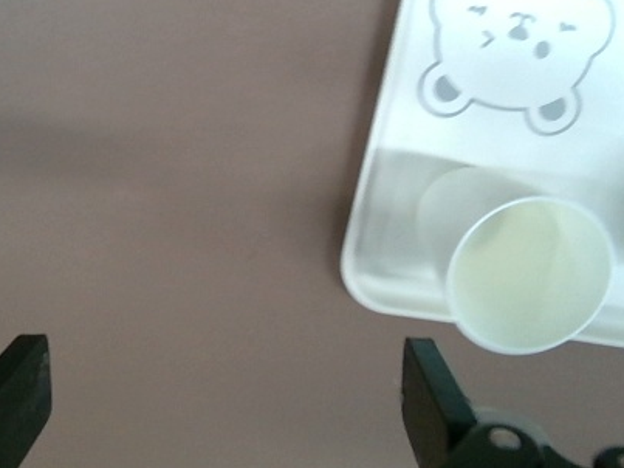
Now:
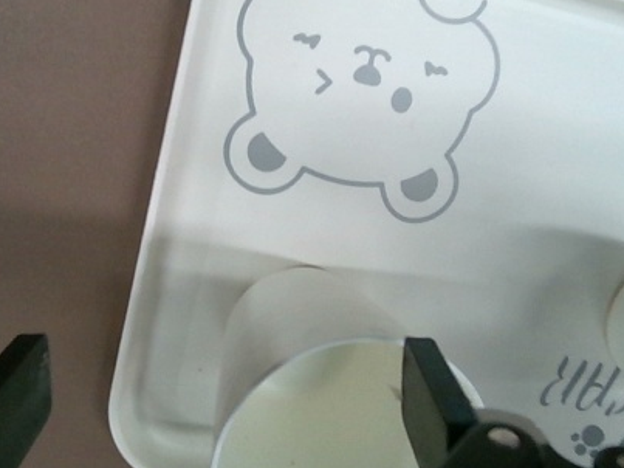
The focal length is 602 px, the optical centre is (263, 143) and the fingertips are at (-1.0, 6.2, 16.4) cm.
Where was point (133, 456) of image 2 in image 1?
[359, 292]
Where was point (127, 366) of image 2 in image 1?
[352, 235]
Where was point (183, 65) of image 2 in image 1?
[398, 33]
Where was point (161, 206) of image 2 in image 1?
[378, 127]
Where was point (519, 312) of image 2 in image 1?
[621, 198]
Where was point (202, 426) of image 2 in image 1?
[398, 275]
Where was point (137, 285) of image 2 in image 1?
[363, 179]
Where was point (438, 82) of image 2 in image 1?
[569, 36]
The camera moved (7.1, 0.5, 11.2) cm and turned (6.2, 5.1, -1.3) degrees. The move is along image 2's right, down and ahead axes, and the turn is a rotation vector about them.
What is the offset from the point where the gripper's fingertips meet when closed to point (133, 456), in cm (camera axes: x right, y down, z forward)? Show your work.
Same point in image 1: (359, 292)
Lens distortion: small
Without the rotation = (359, 292) rotated by (-6.2, -5.1, 1.3) degrees = (303, 363)
Disparity in x = 303 − 133 = 170 px
Pixels from centre = 303 − 263 = 40 px
Depth = (focal length × move right − pixels from centre × move ahead) / disparity = (602 × 7.1 − 40 × 11.2) / 170 = (4274.2 − 448) / 170 = 3826.2 / 170 = 22.5 cm
Right of the camera = (x − centre x) × depth / focal length = (133 − 263) × 22.5 / 602 = -4.9 cm
Down from the camera = (y − centre y) × depth / focal length = (456 − 143) × 22.5 / 602 = 11.7 cm
Offset = (right, down, depth) − fingertips = (-4.9, 11.7, 22.5) − (-1.0, 6.2, 16.4) = (-3.9, 5.5, 6.1) cm
Between the fingers? no
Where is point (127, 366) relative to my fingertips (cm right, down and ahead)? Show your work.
Same point in image 1: (352, 235)
Lens distortion: small
Without the rotation = (352, 235) rotated by (-6.2, -5.1, 1.3) degrees = (296, 303)
Disparity in x = 296 − 127 = 169 px
Pixels from centre = 296 − 263 = 33 px
Depth = (focal length × move right − pixels from centre × move ahead) / disparity = (602 × 7.1 − 33 × 11.2) / 169 = (4274.2 − 369.6) / 169 = 3904.6 / 169 = 23.1 cm
Right of the camera = (x − centre x) × depth / focal length = (127 − 263) × 23.1 / 602 = -5.2 cm
Down from the camera = (y − centre y) × depth / focal length = (366 − 143) × 23.1 / 602 = 8.6 cm
Offset = (right, down, depth) − fingertips = (-5.2, 8.6, 23.1) − (-1.0, 6.2, 16.4) = (-4.2, 2.4, 6.7) cm
Between the fingers? no
